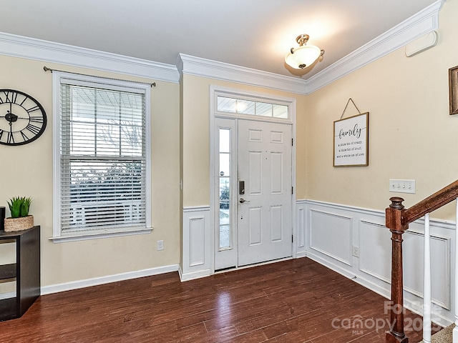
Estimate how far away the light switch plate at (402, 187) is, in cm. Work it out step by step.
Edge pixels: (388, 186), (415, 186)
Physical size ≈ 25.9 cm
Apparent size = 415 − 388 = 27 px
Focal length ≈ 220 px
Depth = focal length × physical size ÷ apparent size = 220 × 25.9 ÷ 27 = 211.0 cm
